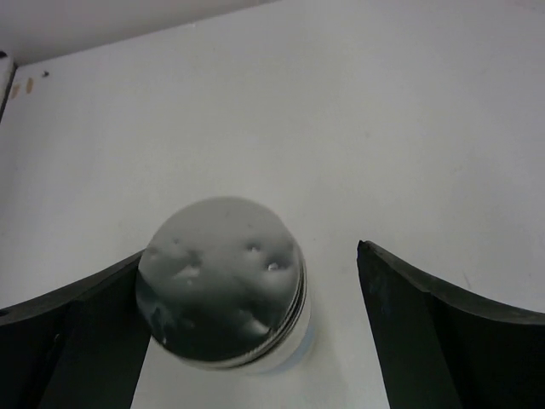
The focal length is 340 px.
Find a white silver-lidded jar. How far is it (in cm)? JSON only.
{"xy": [224, 300], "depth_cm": 10.1}
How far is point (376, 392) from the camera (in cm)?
20.9
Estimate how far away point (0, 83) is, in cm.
42.1
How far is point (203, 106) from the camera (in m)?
0.355
